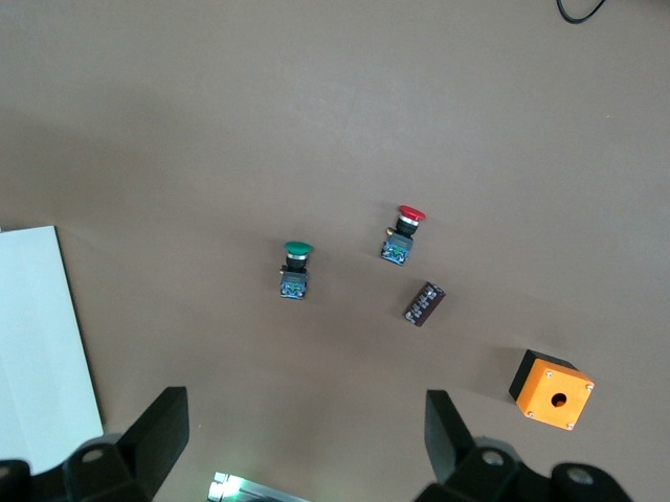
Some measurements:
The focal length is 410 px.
If the gripper swept sideways toward the red button seen at (408, 211), which of its sides, right or left, would the gripper reach first, as seen from the camera?
Left

If a reach ended at the red button seen at (408, 211) instead of the green button seen at (296, 248), which way must the arm go to fix it, left or right?
Left

